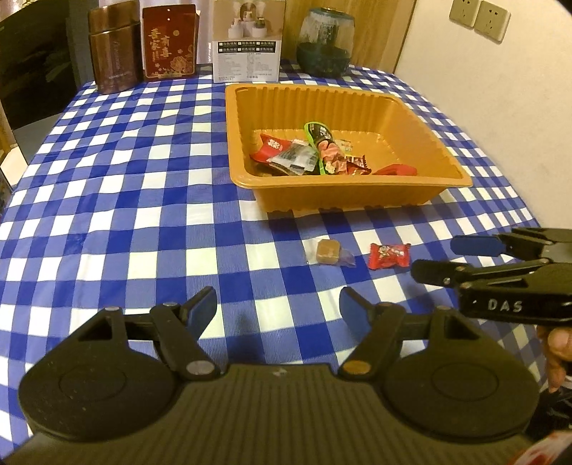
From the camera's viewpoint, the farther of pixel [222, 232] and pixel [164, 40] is pixel [164, 40].
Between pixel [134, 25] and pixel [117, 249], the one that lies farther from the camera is pixel [134, 25].
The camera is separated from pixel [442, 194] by 0.326 metres.
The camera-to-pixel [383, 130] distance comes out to 0.387 metres.
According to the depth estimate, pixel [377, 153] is 0.363 metres from the camera.
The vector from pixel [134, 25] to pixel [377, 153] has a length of 0.504 metres.
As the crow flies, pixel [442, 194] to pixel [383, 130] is 0.140 metres.
